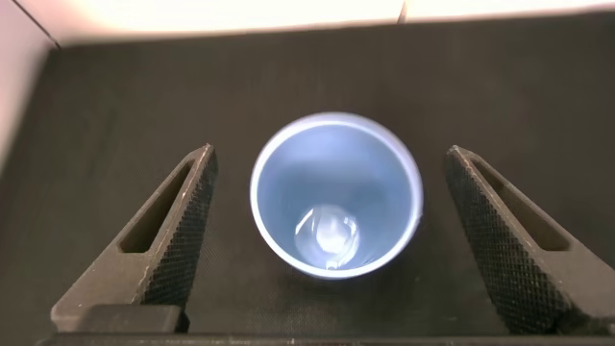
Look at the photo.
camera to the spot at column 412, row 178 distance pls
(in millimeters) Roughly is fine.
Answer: 153mm.
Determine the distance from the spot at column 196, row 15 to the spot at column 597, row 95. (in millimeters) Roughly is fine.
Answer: 395mm.
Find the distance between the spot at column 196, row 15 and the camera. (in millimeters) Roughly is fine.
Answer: 335mm.
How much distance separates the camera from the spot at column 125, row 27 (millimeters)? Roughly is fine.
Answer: 351mm.
